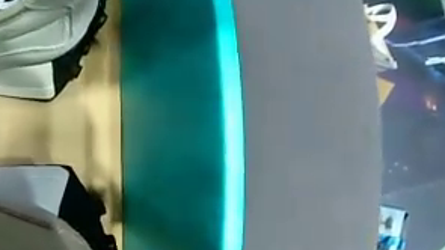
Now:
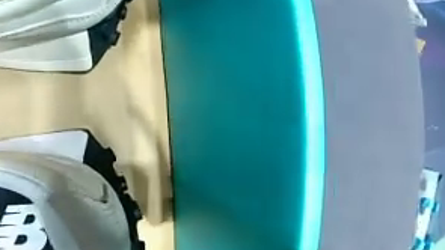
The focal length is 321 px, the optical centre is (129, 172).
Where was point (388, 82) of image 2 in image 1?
[343, 120]
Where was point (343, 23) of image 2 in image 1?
[300, 64]
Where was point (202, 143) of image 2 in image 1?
[148, 170]
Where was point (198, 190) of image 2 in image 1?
[143, 213]
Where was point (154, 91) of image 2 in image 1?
[110, 122]
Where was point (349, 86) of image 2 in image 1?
[302, 124]
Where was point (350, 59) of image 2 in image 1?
[305, 99]
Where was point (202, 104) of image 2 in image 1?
[149, 134]
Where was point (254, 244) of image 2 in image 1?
out of view
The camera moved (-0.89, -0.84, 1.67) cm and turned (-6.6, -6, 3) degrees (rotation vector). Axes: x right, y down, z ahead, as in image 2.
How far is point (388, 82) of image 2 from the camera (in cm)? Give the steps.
Match in image 1: (343, 120)
Lens distortion: too large to triangulate
Depth ≈ 26.3 cm
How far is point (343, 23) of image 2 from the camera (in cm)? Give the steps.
Match in image 1: (300, 64)
Lens distortion: too large to triangulate
Depth ≈ 24.1 cm
